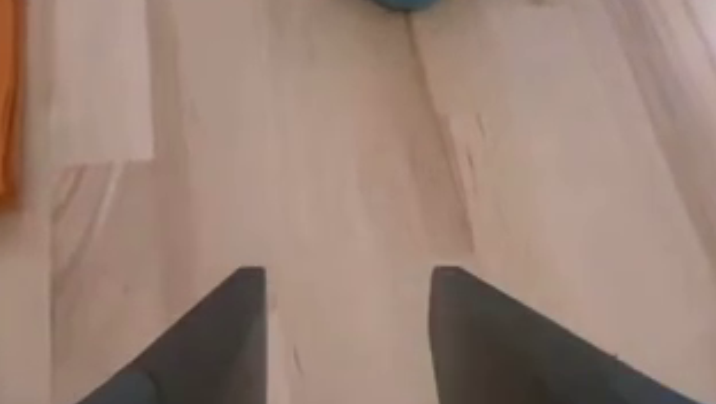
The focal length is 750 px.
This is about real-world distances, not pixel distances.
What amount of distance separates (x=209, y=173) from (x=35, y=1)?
134 millimetres

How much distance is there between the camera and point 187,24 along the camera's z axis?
0.372 meters

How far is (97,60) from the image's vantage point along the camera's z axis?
0.354 m

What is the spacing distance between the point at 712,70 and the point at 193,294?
0.302m

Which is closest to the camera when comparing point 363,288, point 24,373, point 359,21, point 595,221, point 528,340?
point 528,340

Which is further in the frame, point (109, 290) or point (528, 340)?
point (109, 290)

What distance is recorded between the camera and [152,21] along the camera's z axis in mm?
369

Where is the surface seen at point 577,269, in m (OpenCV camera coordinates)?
(0.098, 0.030, 0.350)

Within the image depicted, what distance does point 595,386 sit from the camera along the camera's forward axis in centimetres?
7.2

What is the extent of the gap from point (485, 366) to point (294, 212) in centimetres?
25.5

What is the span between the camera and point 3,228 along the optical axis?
309mm

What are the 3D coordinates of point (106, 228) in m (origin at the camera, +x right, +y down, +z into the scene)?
(-0.110, 0.011, 0.318)

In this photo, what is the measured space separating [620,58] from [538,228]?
12.0cm

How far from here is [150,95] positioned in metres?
0.351

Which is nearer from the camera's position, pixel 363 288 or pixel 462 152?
pixel 363 288

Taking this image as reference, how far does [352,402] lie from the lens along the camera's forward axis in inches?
12.05

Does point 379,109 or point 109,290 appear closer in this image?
point 109,290

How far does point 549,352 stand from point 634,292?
0.290 metres

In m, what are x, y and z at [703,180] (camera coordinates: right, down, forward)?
(0.169, -0.011, 0.385)

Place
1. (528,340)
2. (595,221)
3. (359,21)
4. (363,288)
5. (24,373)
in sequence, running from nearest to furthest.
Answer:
(528,340) → (24,373) → (363,288) → (595,221) → (359,21)

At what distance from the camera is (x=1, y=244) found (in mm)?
306

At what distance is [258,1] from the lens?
1.269ft

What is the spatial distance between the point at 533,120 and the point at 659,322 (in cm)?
11.1
